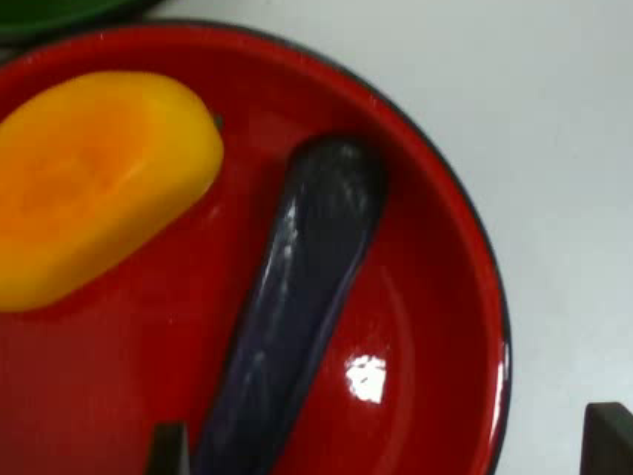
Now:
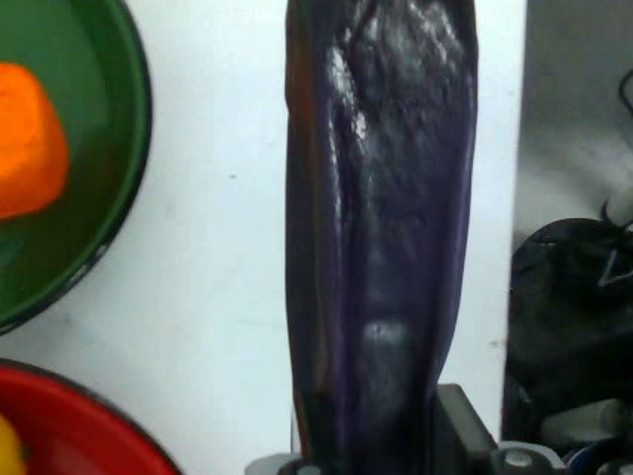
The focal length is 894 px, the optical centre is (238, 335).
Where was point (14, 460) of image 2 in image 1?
[210, 127]
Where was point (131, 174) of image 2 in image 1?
out of view
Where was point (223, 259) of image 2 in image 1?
out of view
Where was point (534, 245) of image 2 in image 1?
out of view
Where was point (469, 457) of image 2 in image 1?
on the gripper
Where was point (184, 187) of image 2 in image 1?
out of view
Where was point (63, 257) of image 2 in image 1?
out of view
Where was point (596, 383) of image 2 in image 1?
out of view
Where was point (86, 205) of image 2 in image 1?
out of view
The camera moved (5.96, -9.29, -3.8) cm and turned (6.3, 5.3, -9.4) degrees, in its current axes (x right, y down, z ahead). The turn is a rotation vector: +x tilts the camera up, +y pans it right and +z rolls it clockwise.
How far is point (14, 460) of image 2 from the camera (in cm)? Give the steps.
In image 1: (210, 127)
Lens distortion: small
Corrected for the turn = (210, 127) rotated by (-6.3, -5.3, 9.4) degrees = (154, 219)
Parallax in y = 219 - 460 = -241 px
Pixels from centre = 219 - 335 = -116 px
Depth = (focal length * move down - pixels from centre * move ahead) / parallax = (894 * (-9.29) - (-116) * (-3.8)) / (-241) = (-8305.26 - 440.8) / (-241) = -8746.06 / (-241) = 36.3 cm
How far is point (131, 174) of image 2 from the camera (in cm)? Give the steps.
In image 1: out of view, so can't triangulate
Estimated depth ~ 38.9 cm
